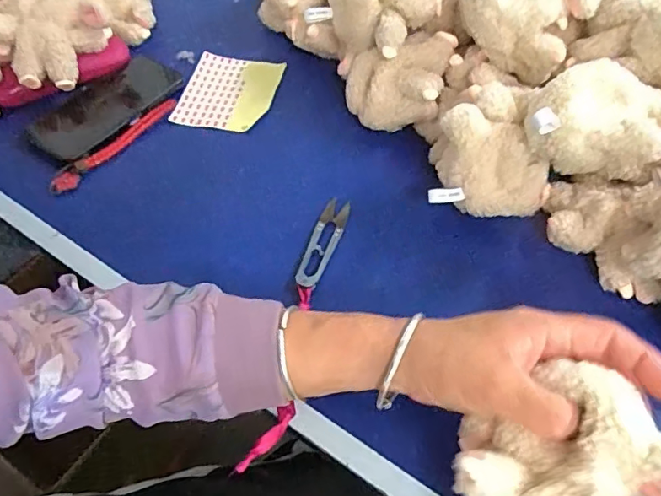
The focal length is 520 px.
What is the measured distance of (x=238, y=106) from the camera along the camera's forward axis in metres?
0.55

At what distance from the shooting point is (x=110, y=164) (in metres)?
0.51

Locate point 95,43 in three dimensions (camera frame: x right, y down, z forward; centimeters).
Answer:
(-25.5, -22.2, 55.7)

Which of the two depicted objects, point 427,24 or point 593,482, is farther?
point 427,24

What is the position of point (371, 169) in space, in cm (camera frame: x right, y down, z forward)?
(4.0, -7.6, 50.4)

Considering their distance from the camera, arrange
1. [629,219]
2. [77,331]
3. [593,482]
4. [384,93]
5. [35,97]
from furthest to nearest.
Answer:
[35,97]
[384,93]
[629,219]
[77,331]
[593,482]

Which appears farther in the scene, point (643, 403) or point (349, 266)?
point (349, 266)

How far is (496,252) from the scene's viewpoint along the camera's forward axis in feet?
1.45

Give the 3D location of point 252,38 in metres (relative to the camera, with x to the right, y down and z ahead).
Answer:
(-0.098, -0.264, 0.649)

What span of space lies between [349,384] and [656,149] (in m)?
0.25

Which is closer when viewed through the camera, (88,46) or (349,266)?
(349,266)

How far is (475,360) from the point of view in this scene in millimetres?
283

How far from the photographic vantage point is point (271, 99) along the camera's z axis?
22.27 inches

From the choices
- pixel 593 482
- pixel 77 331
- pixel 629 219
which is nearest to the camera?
pixel 593 482

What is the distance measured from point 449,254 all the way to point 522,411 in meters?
0.19

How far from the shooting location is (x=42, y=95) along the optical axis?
550 mm

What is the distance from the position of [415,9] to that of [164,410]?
1.327ft

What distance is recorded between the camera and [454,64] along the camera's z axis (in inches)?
19.39

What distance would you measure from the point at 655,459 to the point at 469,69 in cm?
36.0

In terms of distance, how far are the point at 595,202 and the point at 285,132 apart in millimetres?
300

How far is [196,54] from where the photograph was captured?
598mm

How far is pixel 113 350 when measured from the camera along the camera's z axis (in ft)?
1.08

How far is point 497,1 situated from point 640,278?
0.25 metres
